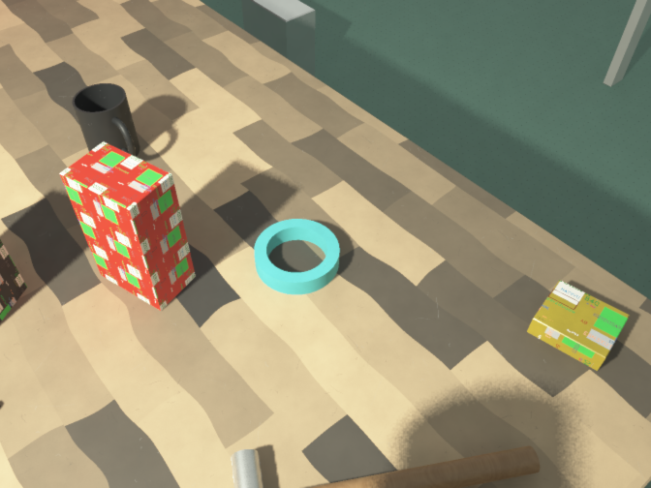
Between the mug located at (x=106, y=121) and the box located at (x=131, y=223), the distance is 0.292m.
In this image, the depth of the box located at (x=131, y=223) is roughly 0.605m.
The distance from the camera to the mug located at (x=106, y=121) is 0.831m.
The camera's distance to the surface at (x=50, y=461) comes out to 0.589m.
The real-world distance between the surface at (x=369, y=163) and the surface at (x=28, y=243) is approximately 0.487m.
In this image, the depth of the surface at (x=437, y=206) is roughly 0.840m.
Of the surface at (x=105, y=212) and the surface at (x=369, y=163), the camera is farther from the surface at (x=369, y=163).
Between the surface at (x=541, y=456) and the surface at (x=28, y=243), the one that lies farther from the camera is the surface at (x=28, y=243).
